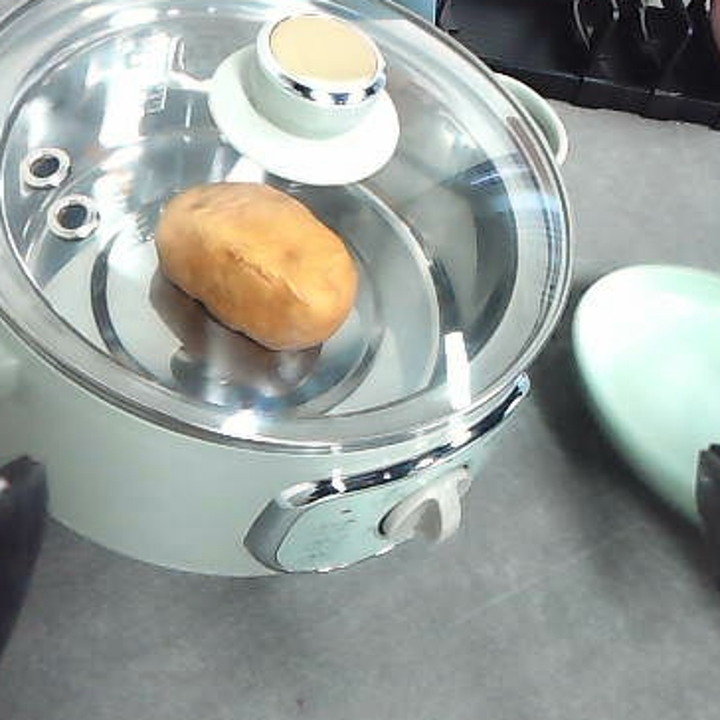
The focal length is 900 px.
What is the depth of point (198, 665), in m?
0.364
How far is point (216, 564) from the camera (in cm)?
34.4
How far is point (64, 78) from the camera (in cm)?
36.9
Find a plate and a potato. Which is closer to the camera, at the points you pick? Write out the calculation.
Plate: pixel (697, 359), depth ≈ 51.1 cm
Potato: pixel (244, 248), depth ≈ 37.0 cm
Compare the depths: 37.0 < 51.1
Closer to the camera: potato
